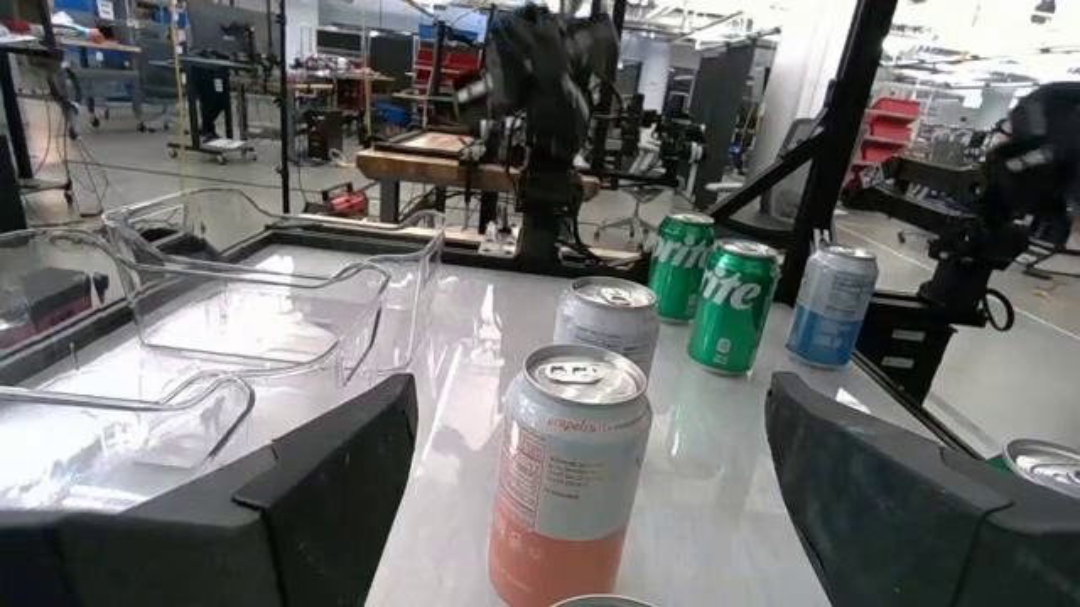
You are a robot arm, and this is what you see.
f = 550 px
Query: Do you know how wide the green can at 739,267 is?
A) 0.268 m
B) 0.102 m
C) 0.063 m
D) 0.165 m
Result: C)
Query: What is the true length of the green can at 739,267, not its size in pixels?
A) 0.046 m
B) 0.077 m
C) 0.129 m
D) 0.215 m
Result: C)
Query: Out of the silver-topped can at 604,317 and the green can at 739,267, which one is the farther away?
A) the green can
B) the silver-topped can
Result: A)
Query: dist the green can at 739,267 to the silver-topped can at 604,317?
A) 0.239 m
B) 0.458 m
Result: A)
